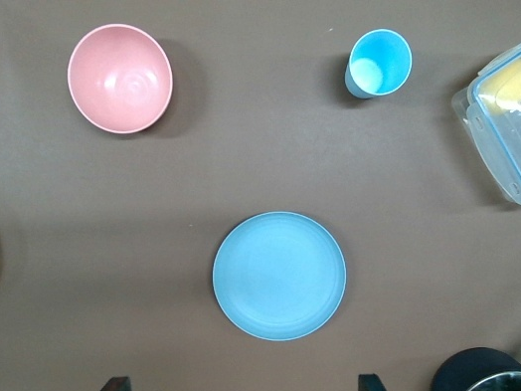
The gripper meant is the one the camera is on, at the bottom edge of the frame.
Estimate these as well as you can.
The distance from the fingertips to the blue plate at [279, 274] is 43.4 cm.
